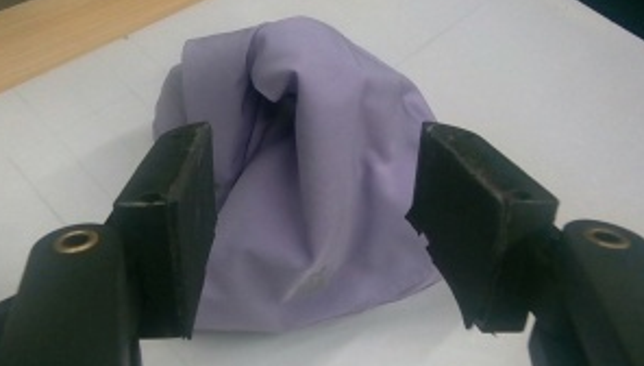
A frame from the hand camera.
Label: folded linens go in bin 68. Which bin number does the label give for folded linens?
The label says folded linens go in bin 68.

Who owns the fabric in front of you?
Can't tell from the photo.

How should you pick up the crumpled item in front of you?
Pinch a raised fold between the jaws and lift it gently, since the fabric is soft and floppy.

Give me the direct distance from the cloth @ (310,116) to the spot at (403,343). [inches]
6.0

What is the range offset of the spot at (403,343) behind the cloth @ (310,116), in inches?
3.4

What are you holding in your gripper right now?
Nothing that I can see; the jaws are open.

How much greater is the camera distance to the spot at (399,94) than to the spot at (603,247), in inches?
5.4

